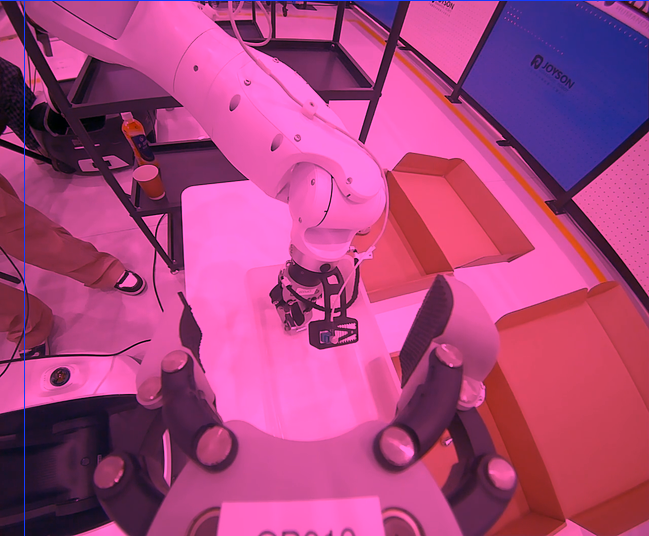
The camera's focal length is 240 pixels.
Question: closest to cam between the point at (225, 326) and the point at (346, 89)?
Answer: The point at (225, 326), I think.

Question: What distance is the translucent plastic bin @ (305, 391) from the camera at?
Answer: It's roughly 16.0 in from the lens.

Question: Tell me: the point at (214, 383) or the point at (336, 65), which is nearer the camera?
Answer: Pretty sure it's the point at (214, 383).

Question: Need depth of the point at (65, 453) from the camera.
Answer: Roughly 20.3 in from the viewpoint.

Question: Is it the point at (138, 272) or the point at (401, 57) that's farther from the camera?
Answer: The point at (401, 57) sits farther back.

